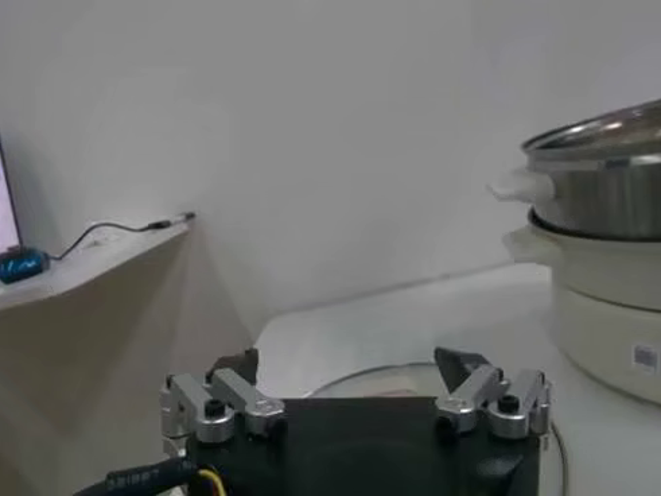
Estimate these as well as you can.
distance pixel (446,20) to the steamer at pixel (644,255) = 502 millimetres
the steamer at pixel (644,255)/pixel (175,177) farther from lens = pixel (175,177)
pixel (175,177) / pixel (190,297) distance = 223 millimetres
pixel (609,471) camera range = 314 millimetres
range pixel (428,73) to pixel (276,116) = 253 millimetres
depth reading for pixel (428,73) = 696 millimetres
